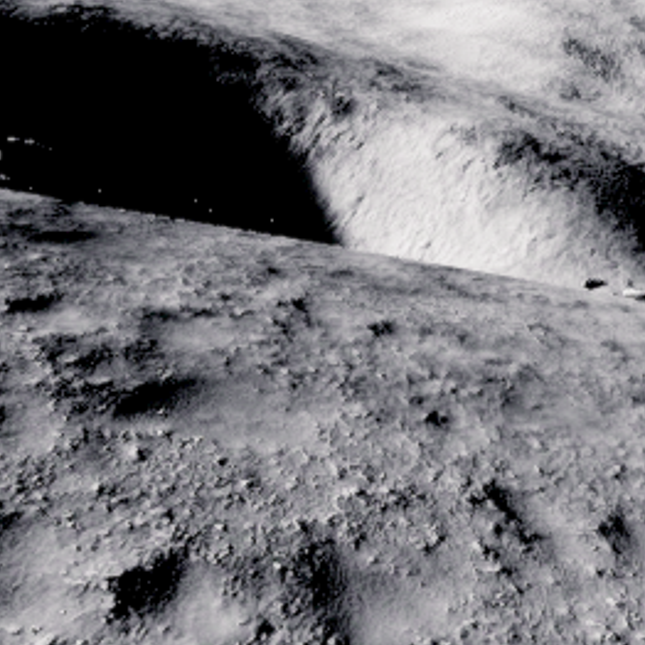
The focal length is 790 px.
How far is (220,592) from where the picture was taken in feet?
15.0

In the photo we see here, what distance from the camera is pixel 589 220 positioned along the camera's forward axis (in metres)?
80.0

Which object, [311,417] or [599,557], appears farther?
[311,417]

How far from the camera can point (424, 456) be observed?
6.96 meters

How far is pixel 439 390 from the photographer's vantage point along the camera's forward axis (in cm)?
849

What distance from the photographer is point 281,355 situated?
8246mm

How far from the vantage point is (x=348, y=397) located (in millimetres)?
7709

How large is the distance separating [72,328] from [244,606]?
12.9 feet

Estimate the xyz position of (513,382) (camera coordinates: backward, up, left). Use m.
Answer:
(-9.30, -0.76, -2.24)

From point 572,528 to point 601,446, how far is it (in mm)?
2015

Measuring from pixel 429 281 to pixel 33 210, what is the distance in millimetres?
6135

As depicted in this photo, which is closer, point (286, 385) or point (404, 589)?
point (404, 589)

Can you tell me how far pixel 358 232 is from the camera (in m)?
82.0

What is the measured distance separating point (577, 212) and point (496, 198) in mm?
7958

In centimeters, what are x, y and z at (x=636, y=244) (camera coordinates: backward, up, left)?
(-7848, 675, -3002)

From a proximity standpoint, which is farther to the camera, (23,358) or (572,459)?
(572,459)

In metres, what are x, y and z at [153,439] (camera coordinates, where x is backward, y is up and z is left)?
(-6.05, -0.93, 1.31)

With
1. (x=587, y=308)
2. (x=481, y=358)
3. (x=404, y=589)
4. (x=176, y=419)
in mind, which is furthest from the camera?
(x=587, y=308)

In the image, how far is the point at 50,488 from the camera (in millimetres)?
5127

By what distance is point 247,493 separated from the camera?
5.67m

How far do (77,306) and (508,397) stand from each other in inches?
185

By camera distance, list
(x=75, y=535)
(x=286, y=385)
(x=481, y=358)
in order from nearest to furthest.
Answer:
(x=75, y=535) → (x=286, y=385) → (x=481, y=358)

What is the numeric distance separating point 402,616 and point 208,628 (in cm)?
130
